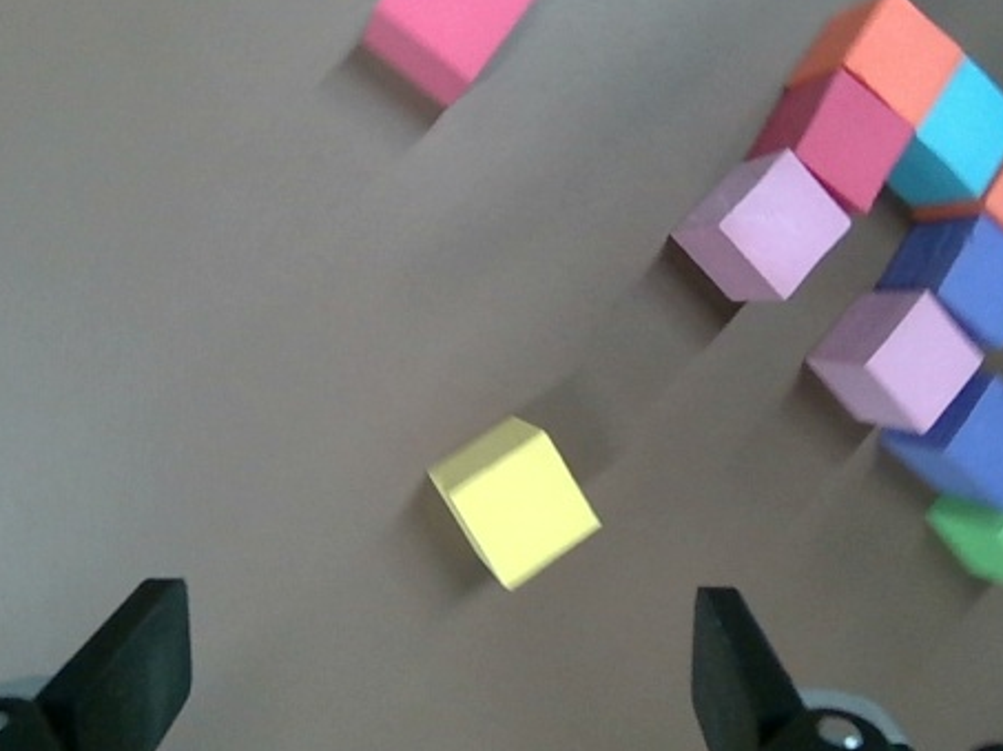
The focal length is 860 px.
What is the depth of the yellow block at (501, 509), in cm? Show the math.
Real size ≈ 6.4 cm
Edges: (464, 533), (568, 466)
Apparent size = √((568 - 464)² + (533 - 466)²) = 124 px
Distance from the camera = focal length × real size / apparent size = 860 × 6.4 / 124 = 44.4 cm
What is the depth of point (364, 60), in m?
0.488
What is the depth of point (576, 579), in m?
0.519
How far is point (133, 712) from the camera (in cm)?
12.8
